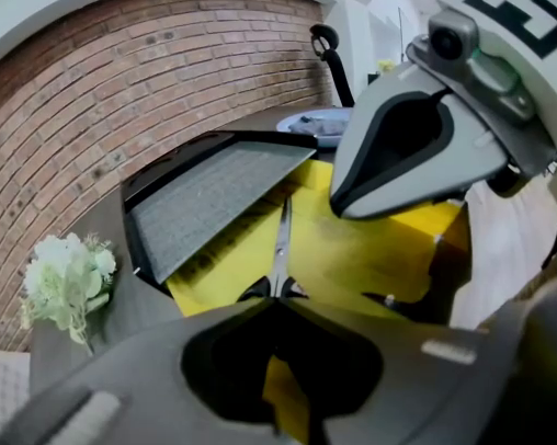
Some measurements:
For the point at (393,221) versus the point at (160,254), closer to the camera is the point at (160,254).
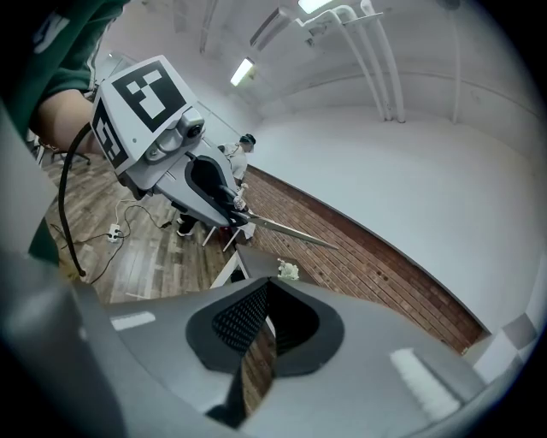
For the point at (380,237) versus the point at (344,127), closer to the camera is the point at (380,237).
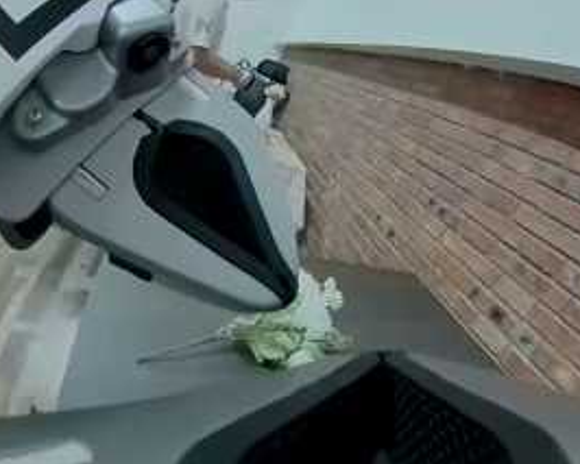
For the point at (373,308) versus the point at (445,112), closer to the camera is the point at (373,308).
